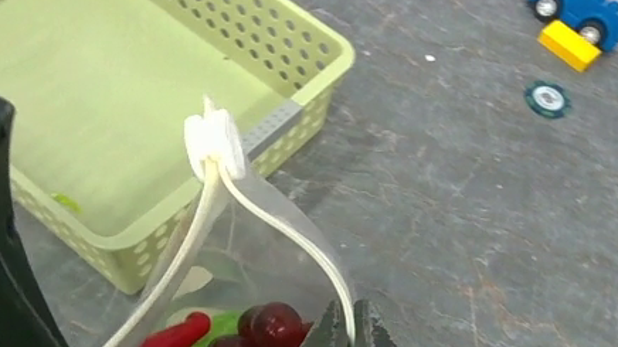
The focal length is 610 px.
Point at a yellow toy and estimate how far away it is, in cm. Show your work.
Location: (559, 37)
Edge pixels: (544, 27), (590, 61)
Size in pixels = √((590 - 544)² + (61 - 27)²) = 57 px
True size ≈ 5.1 cm
Distance from the camera = focal length · true size / size in pixels = 610 · 5.1 / 57 = 54.6 cm
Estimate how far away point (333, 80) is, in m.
0.38
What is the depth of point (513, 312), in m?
0.42
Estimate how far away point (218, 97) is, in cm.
46.3
